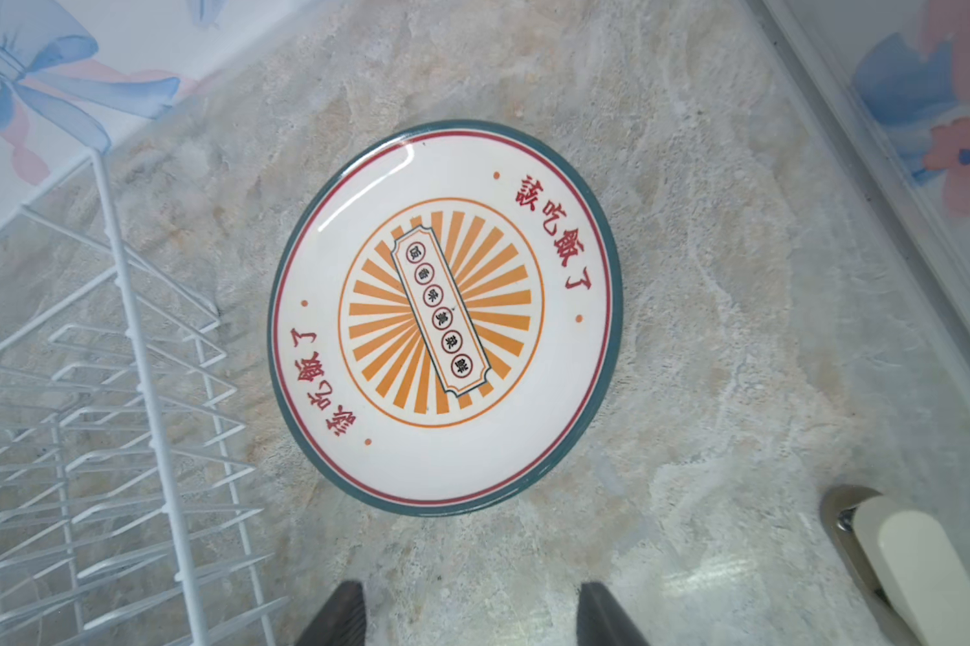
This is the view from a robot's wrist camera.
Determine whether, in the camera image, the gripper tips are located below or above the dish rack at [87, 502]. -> Below
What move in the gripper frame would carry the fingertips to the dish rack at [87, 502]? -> Left by 11.5 inches, down by 6.1 inches and forward by 7.6 inches
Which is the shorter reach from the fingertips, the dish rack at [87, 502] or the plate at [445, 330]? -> The plate
